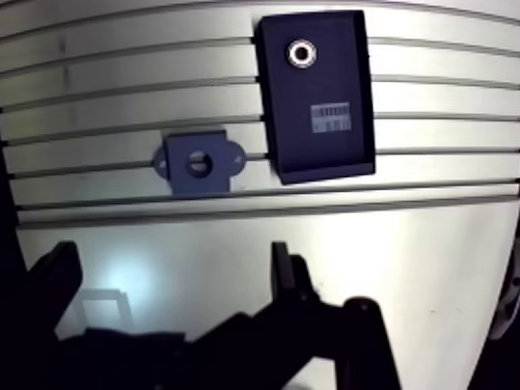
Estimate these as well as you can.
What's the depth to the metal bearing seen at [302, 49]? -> 45cm
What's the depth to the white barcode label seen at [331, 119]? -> 49cm
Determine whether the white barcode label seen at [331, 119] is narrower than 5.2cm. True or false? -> True
